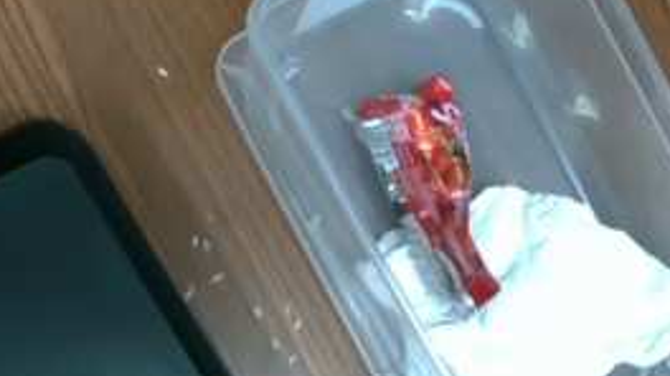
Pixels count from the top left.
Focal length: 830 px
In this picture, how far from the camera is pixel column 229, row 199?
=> roughly 46.1 centimeters
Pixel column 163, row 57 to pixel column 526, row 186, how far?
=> roughly 22.6 centimeters
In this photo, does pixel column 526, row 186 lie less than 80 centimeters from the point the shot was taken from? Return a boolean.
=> true
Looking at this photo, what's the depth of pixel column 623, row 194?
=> roughly 49.5 centimeters
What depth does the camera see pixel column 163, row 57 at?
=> roughly 46.5 centimeters
